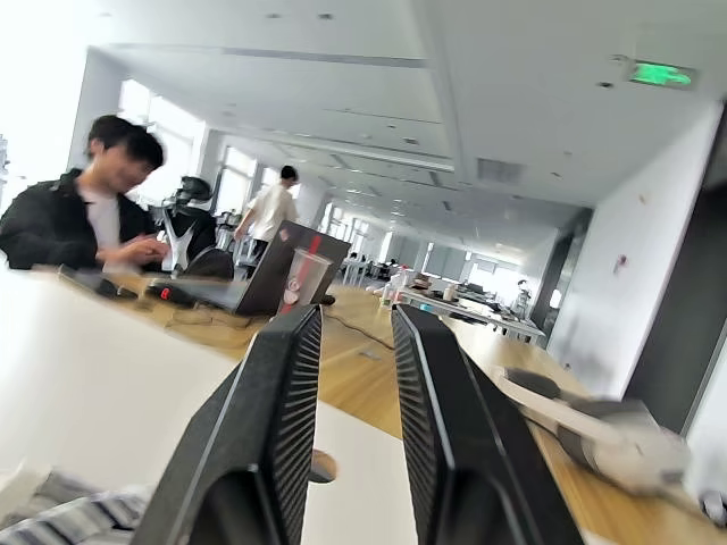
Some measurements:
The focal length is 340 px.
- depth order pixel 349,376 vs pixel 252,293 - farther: Pixel 252,293.
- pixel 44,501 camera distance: 20.9 cm.
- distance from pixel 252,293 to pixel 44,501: 54.3 cm.
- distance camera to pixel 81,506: 21.4 cm.
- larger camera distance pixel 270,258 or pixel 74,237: Pixel 74,237.
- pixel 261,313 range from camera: 76.7 cm.
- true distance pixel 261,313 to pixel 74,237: 64.0 cm.
